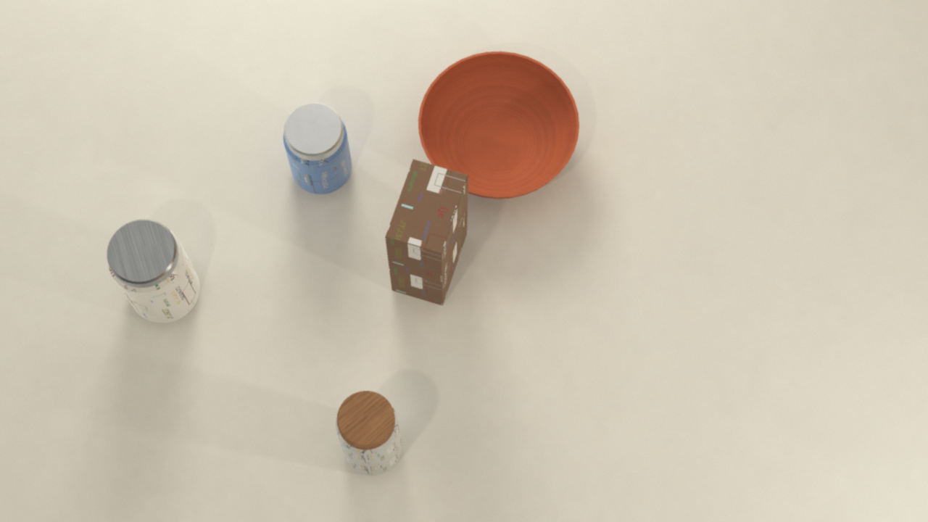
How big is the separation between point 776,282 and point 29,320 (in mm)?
808

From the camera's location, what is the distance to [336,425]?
4.422ft

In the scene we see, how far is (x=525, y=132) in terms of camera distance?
1.575m

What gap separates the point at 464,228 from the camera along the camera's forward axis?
58.71 inches

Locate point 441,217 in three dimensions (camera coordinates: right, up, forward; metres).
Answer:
(-0.022, 0.043, 1.368)

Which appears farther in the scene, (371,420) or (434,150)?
(434,150)

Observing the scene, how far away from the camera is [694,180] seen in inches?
61.45

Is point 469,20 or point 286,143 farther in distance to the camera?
point 469,20

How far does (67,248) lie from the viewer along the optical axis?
152.8cm

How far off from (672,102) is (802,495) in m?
0.463

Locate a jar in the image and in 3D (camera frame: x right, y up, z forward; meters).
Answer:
(317,148), at (-0.152, 0.118, 1.457)

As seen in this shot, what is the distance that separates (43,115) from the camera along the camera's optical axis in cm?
158.2

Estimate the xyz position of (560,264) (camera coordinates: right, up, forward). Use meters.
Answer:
(0.105, -0.004, 1.525)

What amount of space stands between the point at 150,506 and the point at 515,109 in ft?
1.932

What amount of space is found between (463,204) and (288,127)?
8.15 inches

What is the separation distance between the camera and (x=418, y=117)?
1.523 m

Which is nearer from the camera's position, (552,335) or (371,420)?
(371,420)

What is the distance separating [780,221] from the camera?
1545mm

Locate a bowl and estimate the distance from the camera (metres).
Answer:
(499,123), 1.579 metres
